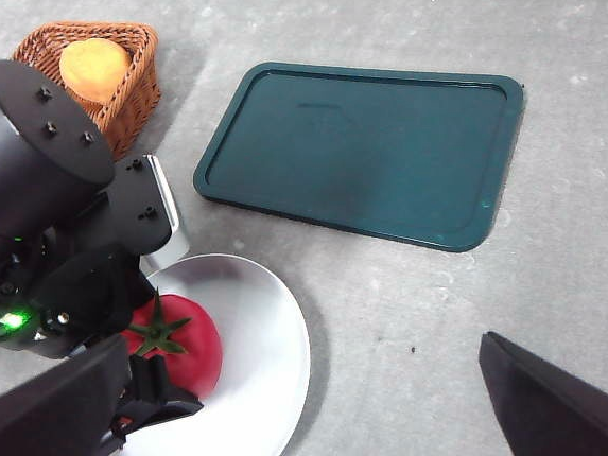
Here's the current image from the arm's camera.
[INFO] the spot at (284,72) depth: 48.0 centimetres.
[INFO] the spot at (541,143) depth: 37.0 centimetres.
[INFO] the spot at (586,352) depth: 29.6 centimetres.
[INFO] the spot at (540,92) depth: 39.1 centimetres.
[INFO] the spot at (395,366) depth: 32.5 centimetres.
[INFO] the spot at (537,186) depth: 35.5 centimetres.
